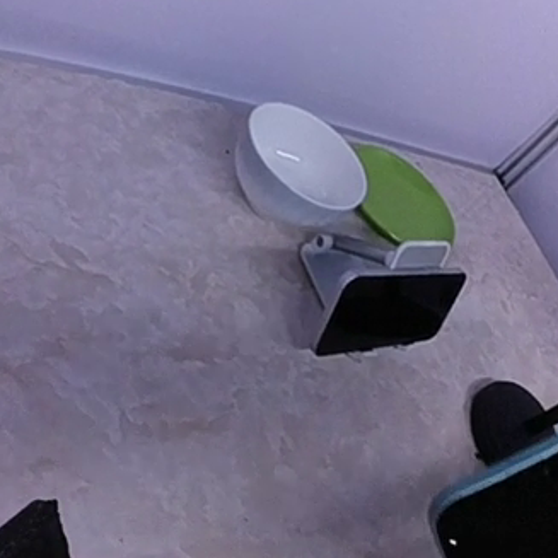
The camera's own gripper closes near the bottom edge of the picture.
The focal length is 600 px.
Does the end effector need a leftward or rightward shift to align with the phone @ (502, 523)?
right
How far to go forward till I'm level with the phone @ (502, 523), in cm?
~5.7 cm
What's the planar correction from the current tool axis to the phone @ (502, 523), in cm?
right: 6.1 cm / down: 7.7 cm
